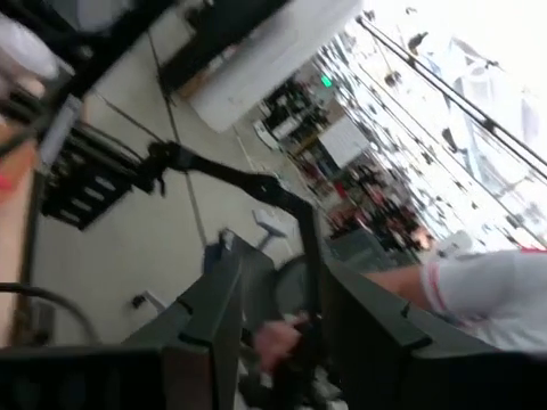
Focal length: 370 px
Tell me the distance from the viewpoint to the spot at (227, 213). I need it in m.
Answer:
3.480
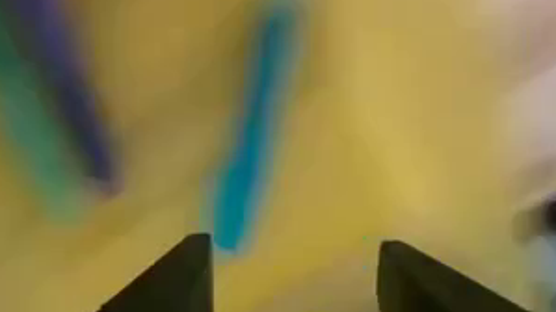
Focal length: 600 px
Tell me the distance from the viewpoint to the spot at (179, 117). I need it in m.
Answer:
0.168
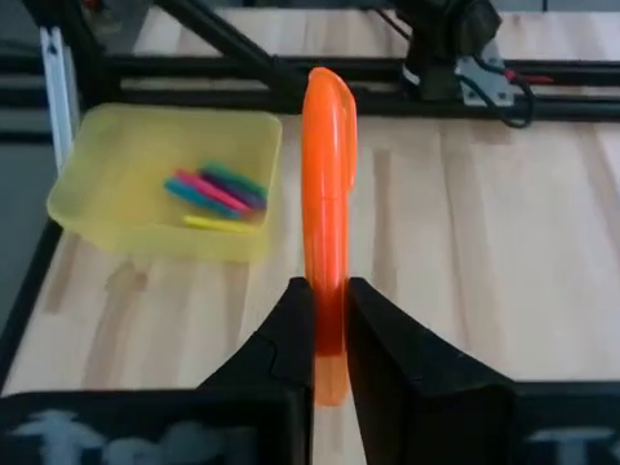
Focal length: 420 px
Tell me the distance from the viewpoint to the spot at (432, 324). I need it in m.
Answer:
0.355
